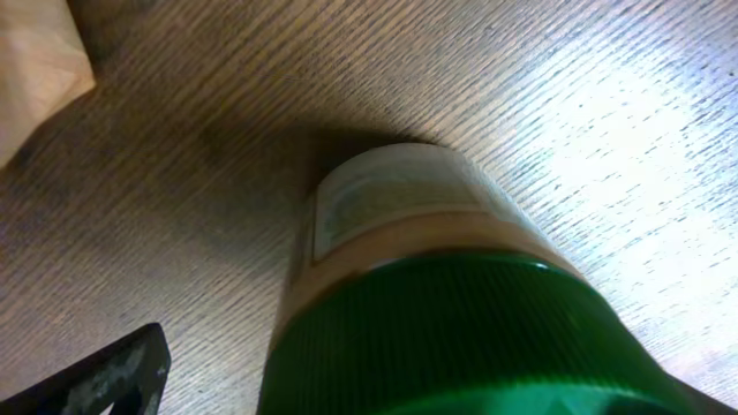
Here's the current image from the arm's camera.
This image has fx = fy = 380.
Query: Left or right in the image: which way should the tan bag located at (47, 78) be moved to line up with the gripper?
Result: right
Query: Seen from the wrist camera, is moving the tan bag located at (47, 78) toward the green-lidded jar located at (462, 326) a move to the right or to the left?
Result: right
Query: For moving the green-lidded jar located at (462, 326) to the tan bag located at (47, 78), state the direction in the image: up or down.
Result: up
